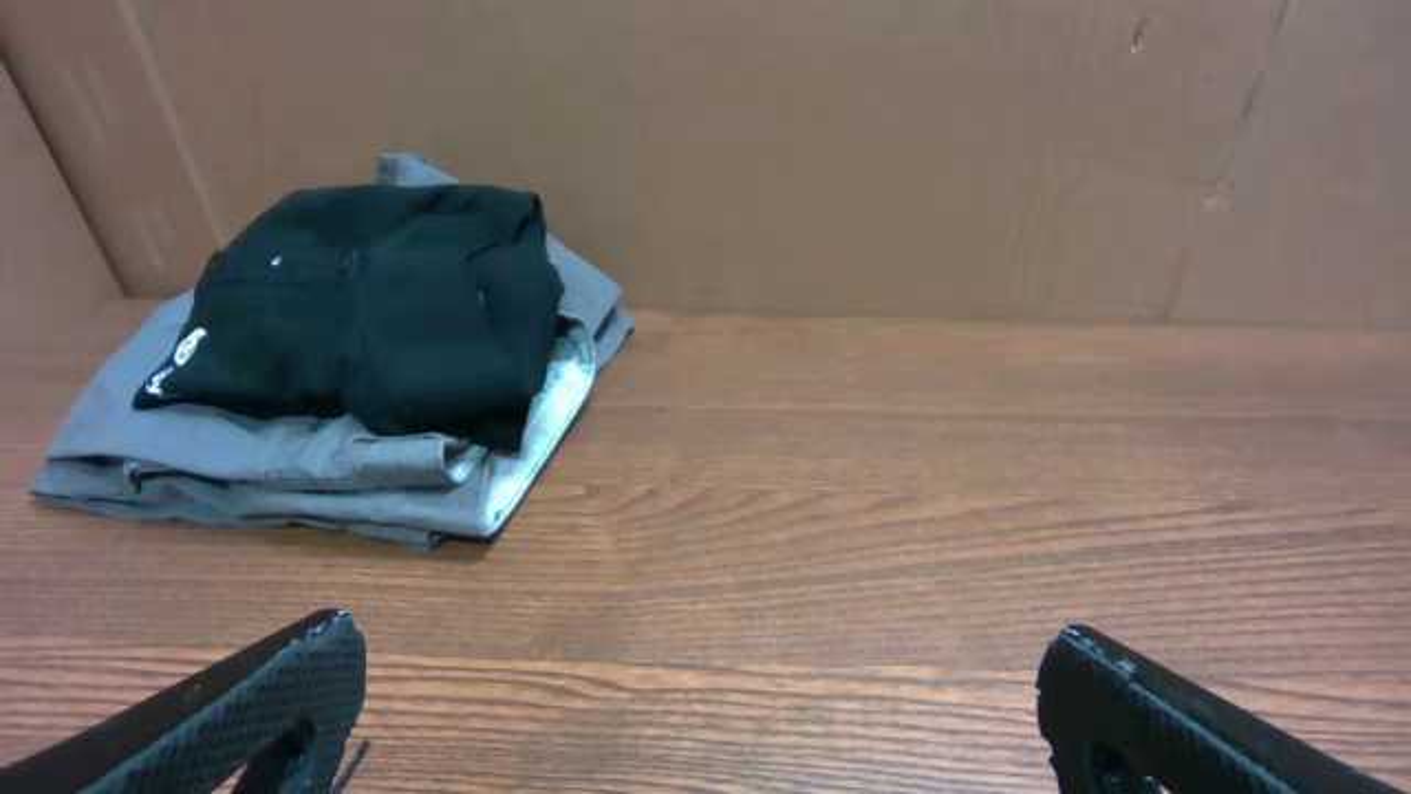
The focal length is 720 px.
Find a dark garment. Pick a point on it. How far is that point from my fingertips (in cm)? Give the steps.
Where the fingertips would meet: at (700, 652), depth ≈ 9.5 cm
Dark garment: at (375, 312), depth ≈ 37.5 cm
Forward = object depth - fingertip depth = 37.5 - 9.5 = 28.0 cm
Right of the fingertips ≈ -17.3 cm
Down from the fingertips ≈ -7.9 cm
Straight-line distance = sqrt(forward^2 + right^2 + down^2) = sqrt(28.0^2 + (-17.3)^2 + (-7.9)^2) = 33.8 cm
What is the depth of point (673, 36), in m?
0.504
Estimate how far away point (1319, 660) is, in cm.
30.3
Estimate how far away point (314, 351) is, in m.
0.364
